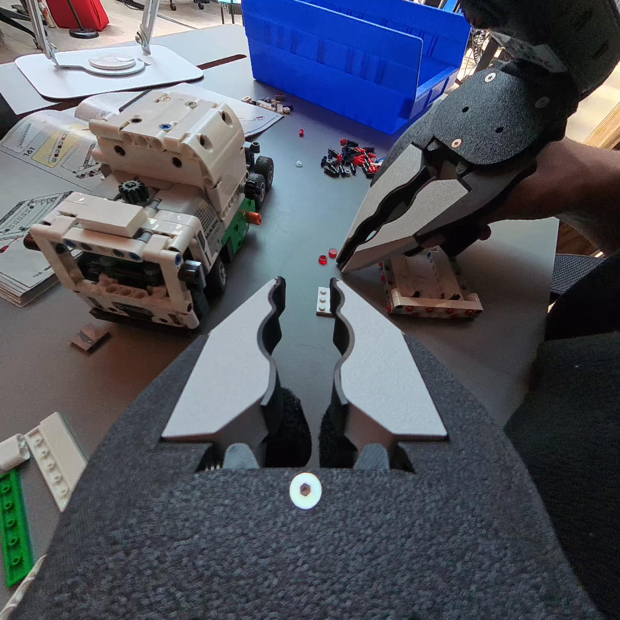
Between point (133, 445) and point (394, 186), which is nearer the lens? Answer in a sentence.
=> Checking point (394, 186) against point (133, 445), the one with less depth is point (133, 445).
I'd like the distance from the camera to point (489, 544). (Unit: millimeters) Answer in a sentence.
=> Along the camera's viewing axis, point (489, 544) is 43 millimeters out.
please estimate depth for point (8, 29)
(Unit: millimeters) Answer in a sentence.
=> The camera is separated from point (8, 29) by 2336 millimeters.
